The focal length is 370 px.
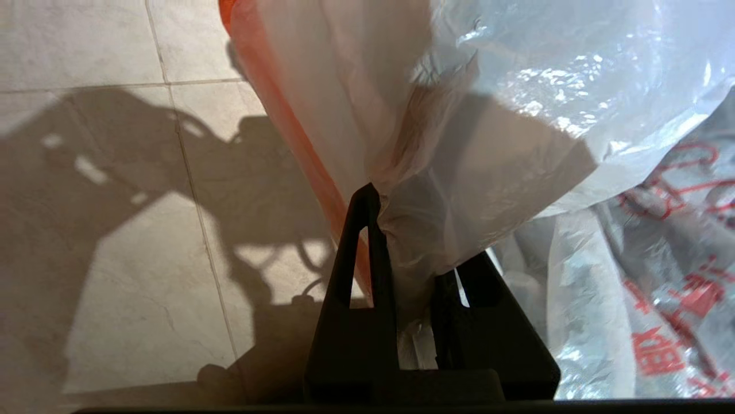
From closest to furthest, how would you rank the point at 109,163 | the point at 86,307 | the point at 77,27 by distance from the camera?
1. the point at 77,27
2. the point at 109,163
3. the point at 86,307

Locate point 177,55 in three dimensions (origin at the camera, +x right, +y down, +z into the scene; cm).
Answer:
(-17.4, -14.5, 34.4)

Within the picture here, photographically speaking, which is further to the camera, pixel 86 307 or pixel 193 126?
pixel 86 307

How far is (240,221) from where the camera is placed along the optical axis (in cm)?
41.9

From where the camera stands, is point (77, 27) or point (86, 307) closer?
point (77, 27)

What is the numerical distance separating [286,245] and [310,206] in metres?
0.057

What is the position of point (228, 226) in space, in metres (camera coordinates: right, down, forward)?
(-0.154, 0.015, 0.420)

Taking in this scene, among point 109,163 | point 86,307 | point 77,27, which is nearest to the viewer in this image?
point 77,27

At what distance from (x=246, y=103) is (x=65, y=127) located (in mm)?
176

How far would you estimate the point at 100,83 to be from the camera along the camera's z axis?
1.144 ft

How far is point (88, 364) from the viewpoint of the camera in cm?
47.9

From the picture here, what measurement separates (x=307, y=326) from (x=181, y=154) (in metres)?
0.258

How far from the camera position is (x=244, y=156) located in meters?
0.389

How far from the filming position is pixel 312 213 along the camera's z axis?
0.423 meters

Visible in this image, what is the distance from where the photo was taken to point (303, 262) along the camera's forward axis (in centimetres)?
44.8

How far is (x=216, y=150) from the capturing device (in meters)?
0.384

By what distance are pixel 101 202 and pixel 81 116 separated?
9.1cm

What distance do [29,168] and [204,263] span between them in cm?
19.2

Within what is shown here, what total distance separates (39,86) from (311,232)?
0.952ft

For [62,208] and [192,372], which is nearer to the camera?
[62,208]

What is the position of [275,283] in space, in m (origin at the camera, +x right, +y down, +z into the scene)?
(-0.111, 0.086, 0.457)

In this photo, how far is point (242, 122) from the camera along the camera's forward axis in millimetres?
375

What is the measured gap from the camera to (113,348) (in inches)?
18.63
